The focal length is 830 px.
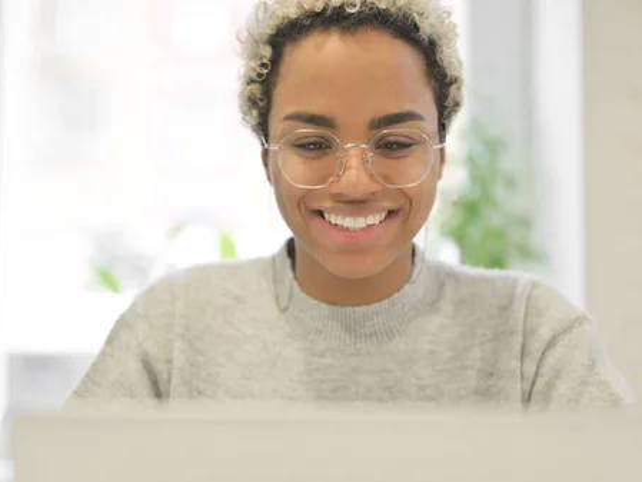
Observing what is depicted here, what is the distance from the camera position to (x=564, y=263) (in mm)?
1920

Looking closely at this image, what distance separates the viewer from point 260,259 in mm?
1135

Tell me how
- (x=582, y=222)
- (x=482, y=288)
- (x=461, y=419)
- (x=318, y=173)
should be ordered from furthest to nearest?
(x=582, y=222) > (x=482, y=288) > (x=318, y=173) > (x=461, y=419)

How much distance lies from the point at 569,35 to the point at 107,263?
1.27m

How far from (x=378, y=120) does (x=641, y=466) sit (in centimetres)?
53

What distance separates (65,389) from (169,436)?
5.55ft

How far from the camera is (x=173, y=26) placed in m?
2.19

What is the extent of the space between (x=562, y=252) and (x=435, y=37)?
1.11 meters

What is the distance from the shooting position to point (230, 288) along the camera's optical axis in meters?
1.10

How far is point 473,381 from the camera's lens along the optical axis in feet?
3.37

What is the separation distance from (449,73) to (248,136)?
4.18 feet

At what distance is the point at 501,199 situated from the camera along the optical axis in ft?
6.59

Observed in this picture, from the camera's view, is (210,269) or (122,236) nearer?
(210,269)

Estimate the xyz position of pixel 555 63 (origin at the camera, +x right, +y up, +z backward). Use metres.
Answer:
(0.56, 0.42, -1.96)

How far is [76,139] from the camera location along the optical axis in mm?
2199

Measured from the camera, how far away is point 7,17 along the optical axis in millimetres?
2104

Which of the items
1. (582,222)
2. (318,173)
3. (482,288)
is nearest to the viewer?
(318,173)

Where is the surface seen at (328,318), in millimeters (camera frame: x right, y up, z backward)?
(9, -96, -1028)

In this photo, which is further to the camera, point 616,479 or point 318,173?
point 318,173

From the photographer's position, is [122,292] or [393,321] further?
[122,292]

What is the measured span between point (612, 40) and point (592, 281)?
52cm

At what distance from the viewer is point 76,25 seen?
2.18 meters

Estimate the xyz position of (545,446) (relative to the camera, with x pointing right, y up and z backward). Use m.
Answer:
(0.10, -0.10, -0.39)
